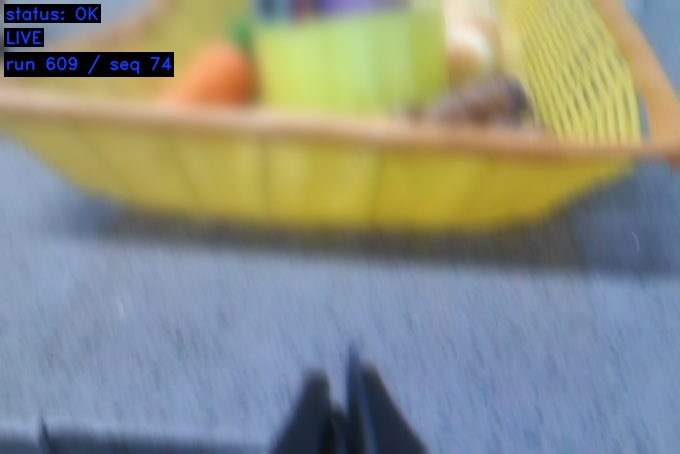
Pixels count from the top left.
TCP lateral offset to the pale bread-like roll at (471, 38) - 0.086 m to the right
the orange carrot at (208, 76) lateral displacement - 0.078 m to the left
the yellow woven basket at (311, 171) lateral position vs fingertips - 0.012 m to the left
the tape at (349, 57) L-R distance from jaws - 0.004 m to the right
